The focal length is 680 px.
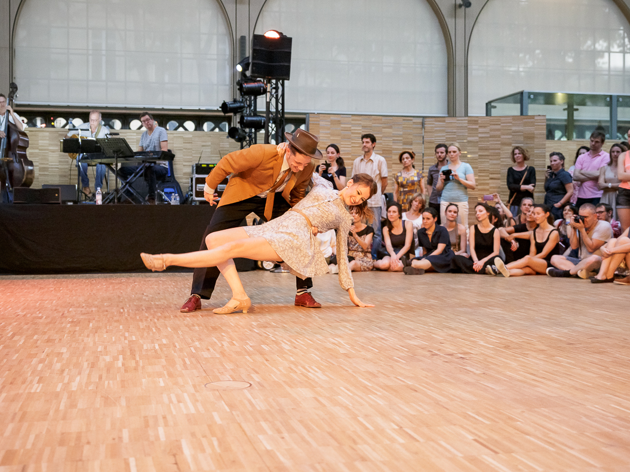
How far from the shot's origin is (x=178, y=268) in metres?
7.33

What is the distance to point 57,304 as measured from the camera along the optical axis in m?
4.25

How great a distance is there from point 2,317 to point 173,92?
968cm

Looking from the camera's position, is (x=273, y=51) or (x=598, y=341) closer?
(x=598, y=341)

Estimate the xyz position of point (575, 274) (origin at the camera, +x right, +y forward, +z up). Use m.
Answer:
(2.54, 6.50, -0.38)

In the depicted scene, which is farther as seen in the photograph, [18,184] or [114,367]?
[18,184]

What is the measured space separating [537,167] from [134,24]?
7838 millimetres

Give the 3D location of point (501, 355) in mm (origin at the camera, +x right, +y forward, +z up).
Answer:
(698, 2513, -450)

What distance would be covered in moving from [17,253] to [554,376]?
565cm

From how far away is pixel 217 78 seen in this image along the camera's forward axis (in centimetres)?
1284

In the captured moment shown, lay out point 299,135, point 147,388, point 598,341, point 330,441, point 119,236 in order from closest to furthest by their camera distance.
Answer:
point 330,441
point 147,388
point 598,341
point 299,135
point 119,236

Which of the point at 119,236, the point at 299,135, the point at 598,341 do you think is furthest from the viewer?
the point at 119,236

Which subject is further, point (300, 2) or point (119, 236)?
point (300, 2)

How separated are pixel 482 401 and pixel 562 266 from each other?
5.15 meters

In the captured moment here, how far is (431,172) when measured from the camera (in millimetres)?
8255

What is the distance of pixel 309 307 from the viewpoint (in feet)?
13.4

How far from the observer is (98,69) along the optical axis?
41.2ft

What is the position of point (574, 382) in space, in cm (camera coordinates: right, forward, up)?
(81, 207, -45)

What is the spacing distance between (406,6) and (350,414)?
12.7m

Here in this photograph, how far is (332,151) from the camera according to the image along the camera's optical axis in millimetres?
7367

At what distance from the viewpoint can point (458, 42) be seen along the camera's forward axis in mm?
13251

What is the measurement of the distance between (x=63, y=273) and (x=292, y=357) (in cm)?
474

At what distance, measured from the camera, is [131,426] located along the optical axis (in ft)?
5.41
